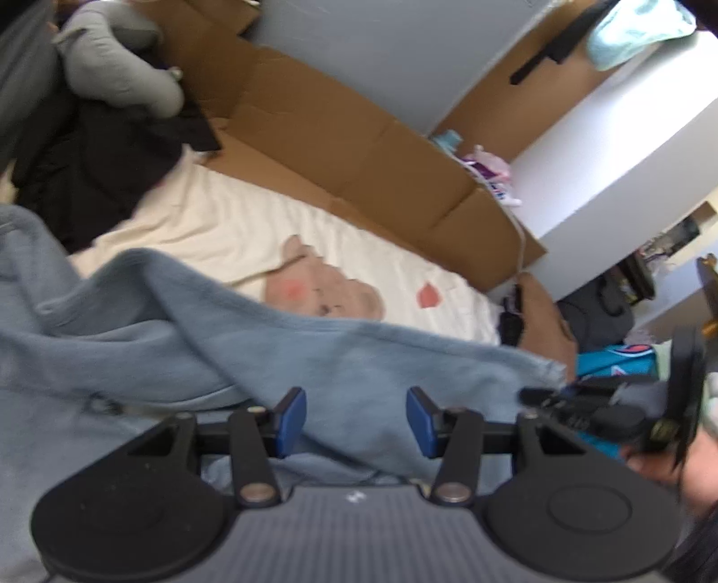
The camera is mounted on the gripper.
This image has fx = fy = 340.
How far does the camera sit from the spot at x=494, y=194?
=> 60.9cm
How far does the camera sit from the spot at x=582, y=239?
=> 64.5cm
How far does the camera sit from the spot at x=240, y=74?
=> 49.5cm
